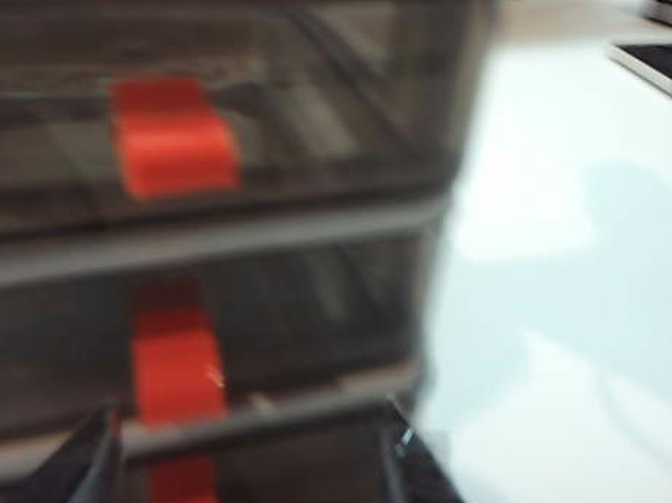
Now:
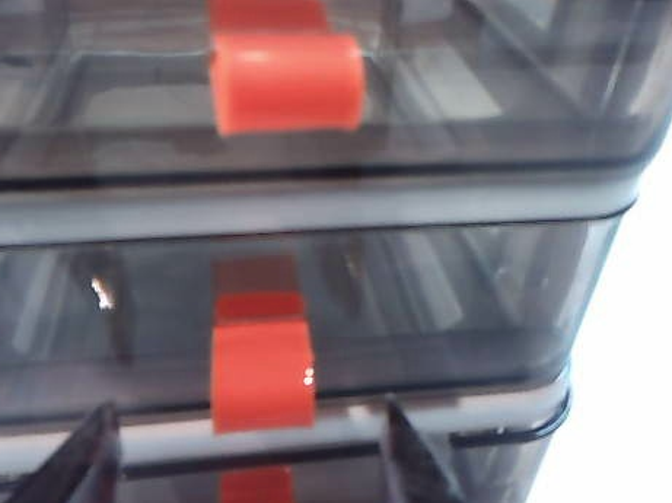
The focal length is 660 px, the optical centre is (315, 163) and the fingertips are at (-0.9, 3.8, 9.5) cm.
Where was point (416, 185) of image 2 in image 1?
[293, 215]
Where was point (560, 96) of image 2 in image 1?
[397, 135]
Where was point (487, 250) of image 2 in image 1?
[356, 254]
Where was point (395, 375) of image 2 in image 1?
[288, 367]
